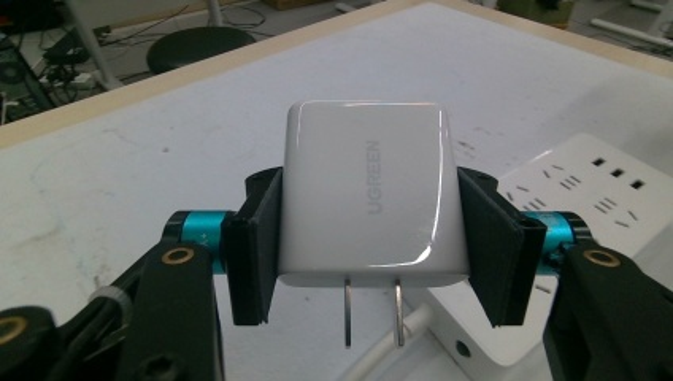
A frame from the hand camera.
The range from the camera to the surface at x=634, y=189 is 24.0 centimeters.
The vector from the surface at x=84, y=57 to the surface at x=392, y=80 has a length of 197.8 centimeters.
The surface at x=467, y=23 sits 53.3 centimeters from the camera.
The estimated depth of the surface at x=84, y=57 from the camera is 173.8 centimeters.
The depth at the surface at x=519, y=284 is 7.5 centimeters.
Comparing the surface at x=200, y=170 with the surface at x=392, y=80, the object at greater depth is the surface at x=392, y=80.
The distance from the camera to the surface at x=532, y=69 is 43.0 centimeters.
Straight-line distance, the surface at x=532, y=69 to the surface at x=634, y=189: 24.6 centimeters.
